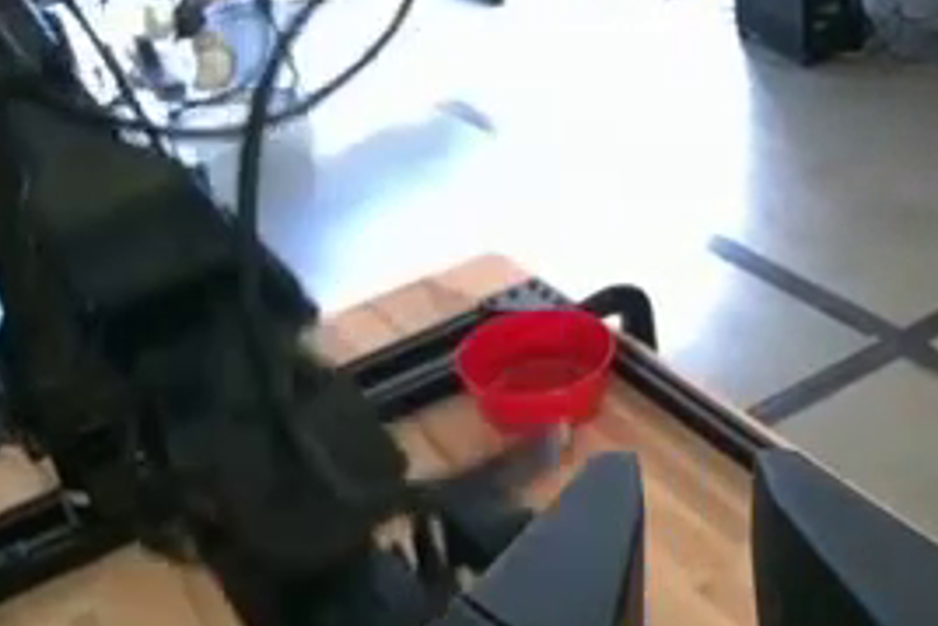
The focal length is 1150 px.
- the red bowl width: 116 millimetres.
- the red bowl depth estimate: 907 millimetres.
